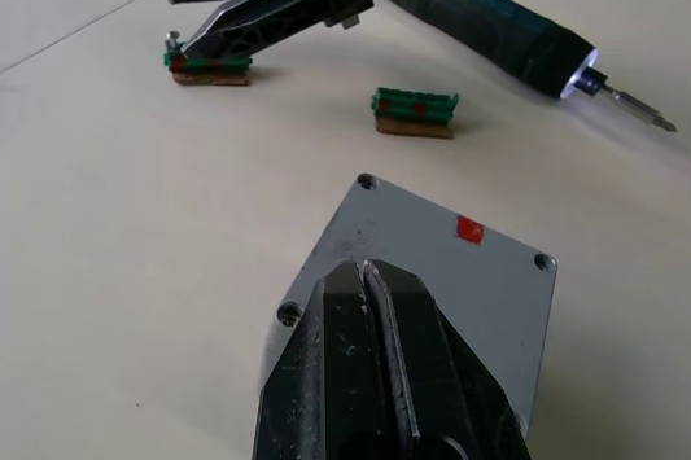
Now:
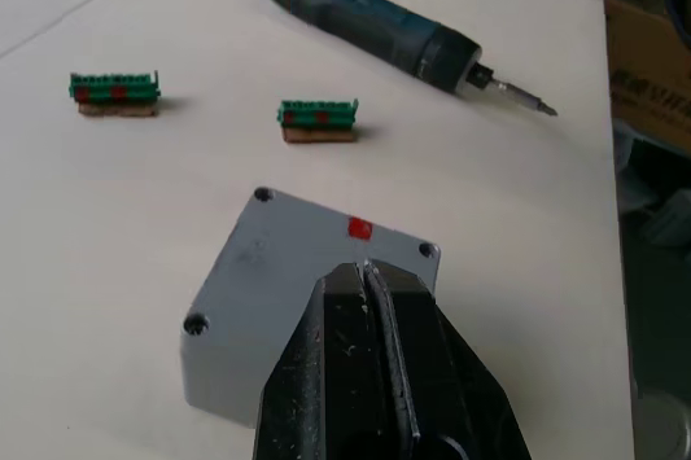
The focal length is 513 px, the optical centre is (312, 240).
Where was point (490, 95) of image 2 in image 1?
[600, 102]
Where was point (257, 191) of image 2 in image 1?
[360, 177]
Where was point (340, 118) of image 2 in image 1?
[438, 112]
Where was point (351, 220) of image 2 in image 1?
[461, 220]
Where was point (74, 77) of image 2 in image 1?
[172, 41]
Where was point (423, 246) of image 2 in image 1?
[538, 258]
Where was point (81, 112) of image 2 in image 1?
[174, 79]
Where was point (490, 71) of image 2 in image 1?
[603, 77]
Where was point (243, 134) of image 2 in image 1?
[334, 118]
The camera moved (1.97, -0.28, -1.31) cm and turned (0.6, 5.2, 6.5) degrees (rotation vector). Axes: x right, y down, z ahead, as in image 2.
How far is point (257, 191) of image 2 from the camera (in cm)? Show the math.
Match in image 1: (360, 177)
Lens distortion: small
With the camera's turn undone = (360, 177) rotated by (-0.6, -5.2, -6.5) degrees = (306, 180)
Disparity in x = 306 - 257 = 49 px
Pixels from centre = 306 - 312 = -6 px
Depth = (focal length * move right - pixels from centre * move ahead) / disparity = (513 * 1.97 - (-6) * (-1.31)) / 49 = (1010.61 - 7.86) / 49 = 1002.75 / 49 = 20.5 cm
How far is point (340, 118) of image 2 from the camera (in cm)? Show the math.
Match in image 1: (438, 112)
Lens distortion: small
With the camera's turn undone = (438, 112) rotated by (-0.6, -5.2, -6.5) degrees = (375, 109)
Disparity in x = 375 - 340 = 35 px
Pixels from centre = 375 - 312 = 63 px
Depth = (focal length * move right - pixels from centre * move ahead) / disparity = (513 * 1.97 - 63 * (-1.31)) / 35 = (1010.61 - (-82.53)) / 35 = 1093.14 / 35 = 31.2 cm
